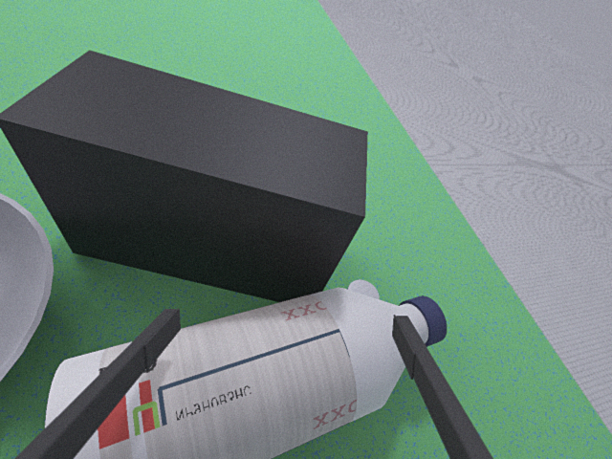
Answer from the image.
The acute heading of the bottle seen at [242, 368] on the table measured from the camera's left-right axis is 22°.
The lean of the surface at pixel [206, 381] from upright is 87°.
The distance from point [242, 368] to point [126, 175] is 10.3 centimetres.
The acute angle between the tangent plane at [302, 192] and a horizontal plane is 0°.
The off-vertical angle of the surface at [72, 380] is 62°.
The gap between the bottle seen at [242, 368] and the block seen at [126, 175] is 0.5 centimetres.
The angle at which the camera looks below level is 50°.
